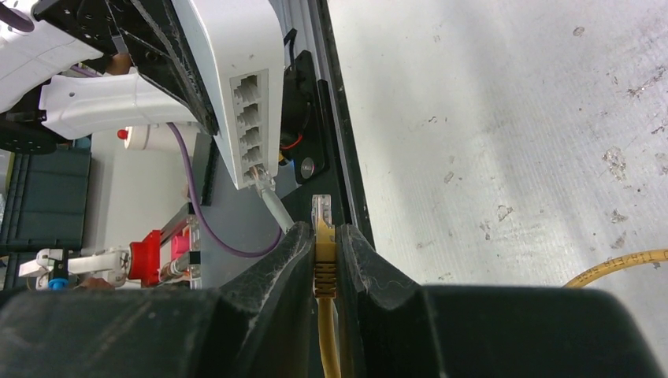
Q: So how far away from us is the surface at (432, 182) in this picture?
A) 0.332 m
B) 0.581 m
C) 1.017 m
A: A)
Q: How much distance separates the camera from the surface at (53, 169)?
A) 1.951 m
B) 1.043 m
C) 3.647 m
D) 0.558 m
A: A)
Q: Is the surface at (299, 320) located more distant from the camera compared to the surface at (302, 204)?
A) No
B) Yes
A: A)
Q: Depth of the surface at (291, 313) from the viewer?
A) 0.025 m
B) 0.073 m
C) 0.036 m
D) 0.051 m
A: B)
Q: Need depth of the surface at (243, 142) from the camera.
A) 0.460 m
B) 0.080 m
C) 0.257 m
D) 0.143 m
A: D)
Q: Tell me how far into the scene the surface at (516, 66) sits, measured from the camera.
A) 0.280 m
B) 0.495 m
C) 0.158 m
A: A)
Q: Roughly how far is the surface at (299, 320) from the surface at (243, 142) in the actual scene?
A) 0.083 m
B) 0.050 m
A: A)
